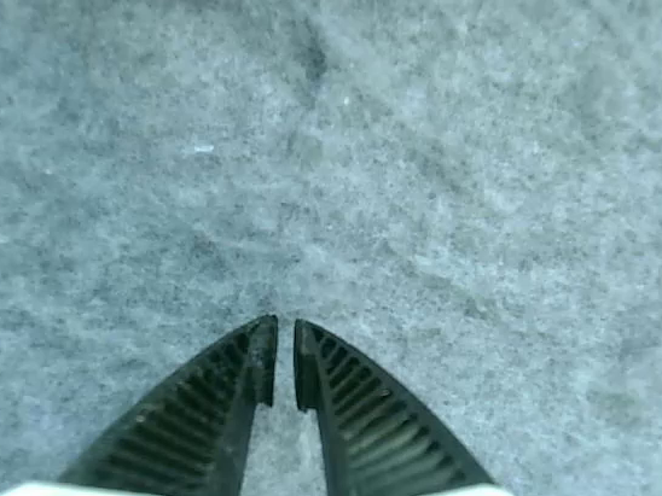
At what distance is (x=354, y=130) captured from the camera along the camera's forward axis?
0.451 ft

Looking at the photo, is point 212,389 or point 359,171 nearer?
point 212,389

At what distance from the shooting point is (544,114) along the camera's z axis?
143mm

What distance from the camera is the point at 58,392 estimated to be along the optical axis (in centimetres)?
12.6

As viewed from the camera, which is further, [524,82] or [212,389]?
[524,82]

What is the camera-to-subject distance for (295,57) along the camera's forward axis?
0.14m

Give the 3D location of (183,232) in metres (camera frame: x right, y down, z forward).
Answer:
(-0.036, -0.004, 0.132)

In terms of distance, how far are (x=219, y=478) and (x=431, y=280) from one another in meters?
0.07

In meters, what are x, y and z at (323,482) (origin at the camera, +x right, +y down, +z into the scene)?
(-0.002, 0.055, 0.130)

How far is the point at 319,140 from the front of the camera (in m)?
0.14

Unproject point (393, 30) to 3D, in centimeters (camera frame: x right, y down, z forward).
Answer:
(1.6, -5.7, 14.1)

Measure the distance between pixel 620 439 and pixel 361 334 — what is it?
71mm

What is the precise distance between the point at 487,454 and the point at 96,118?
12.6 centimetres

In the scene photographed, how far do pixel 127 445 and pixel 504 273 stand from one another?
3.77 inches

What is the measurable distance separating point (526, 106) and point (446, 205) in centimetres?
3.4

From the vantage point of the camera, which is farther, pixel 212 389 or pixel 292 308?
pixel 292 308

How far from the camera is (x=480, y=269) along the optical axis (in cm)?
13.8

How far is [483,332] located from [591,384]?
31 mm

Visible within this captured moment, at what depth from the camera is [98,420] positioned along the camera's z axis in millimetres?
126

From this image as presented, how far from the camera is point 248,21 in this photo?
0.452 ft

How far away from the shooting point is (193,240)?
13.2cm
